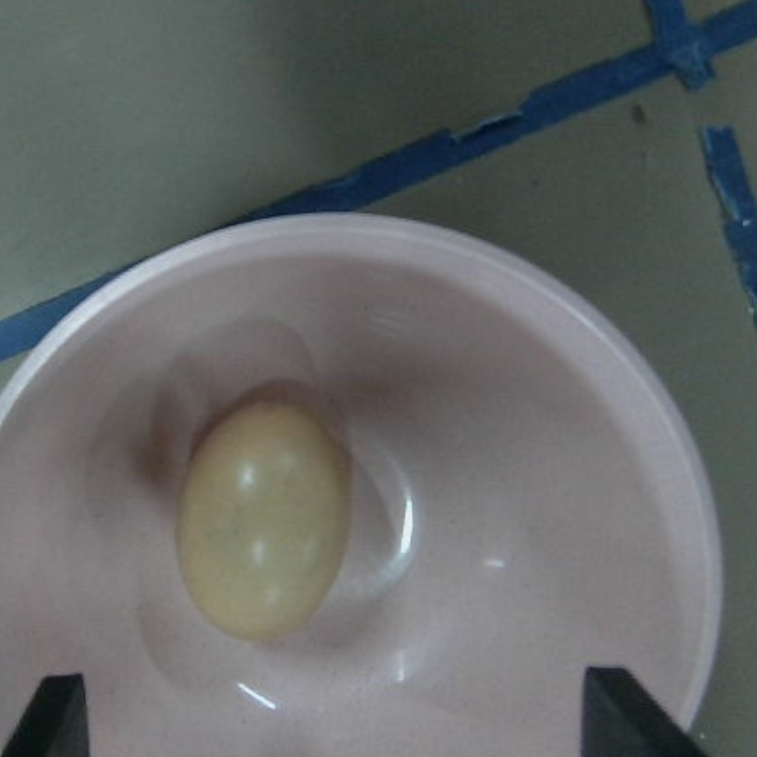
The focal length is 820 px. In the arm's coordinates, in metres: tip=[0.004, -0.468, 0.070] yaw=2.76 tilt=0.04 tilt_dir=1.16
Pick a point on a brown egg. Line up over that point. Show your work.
Brown egg: pixel (262, 521)
Where the gripper would land: (316, 614)
Offset right in the image ≈ -0.013 m
Offset up in the image ≈ 0.024 m
Image right, in the arm's axes = (cos(yaw), sin(yaw)) = (cos(2.76), sin(2.76)) = (-0.928, 0.372)
Image up, in the arm's axes = (-sin(yaw), cos(yaw)) = (-0.372, -0.928)
Move = offset right × image right + offset up × image up = -0.013 × (-0.928, 0.372) + 0.024 × (-0.372, -0.928) = (0.003, -0.027) m
New position = tip + move = (0.004, -0.468) + (0.003, -0.027) = (0.007, -0.495) m
Length of the move = √(0.003² + (-0.027)²) = 0.027 m
Lined up before the move (within 0.02 m)? 0.027 ≥ 0.02, so no
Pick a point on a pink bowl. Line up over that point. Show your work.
Pink bowl: pixel (544, 432)
Where the gripper would land: (316, 614)
Offset right in the image ≈ 0.055 m
Offset up in the image ≈ 0.043 m
Image right, in the arm's axes = (cos(yaw), sin(yaw)) = (cos(2.76), sin(2.76)) = (-0.928, 0.372)
Image up, in the arm's axes = (-sin(yaw), cos(yaw)) = (-0.372, -0.928)
Move = offset right × image right + offset up × image up = 0.055 × (-0.928, 0.372) + 0.043 × (-0.372, -0.928) = (-0.067, -0.019) m
New position = tip + move = (0.004, -0.468) + (-0.067, -0.019) = (-0.063, -0.487) m
Length of the move = √((-0.067)² + (-0.019)²) = 0.070 m
Lined up before the move (within 0.02 m)? 0.070 ≥ 0.02, so no
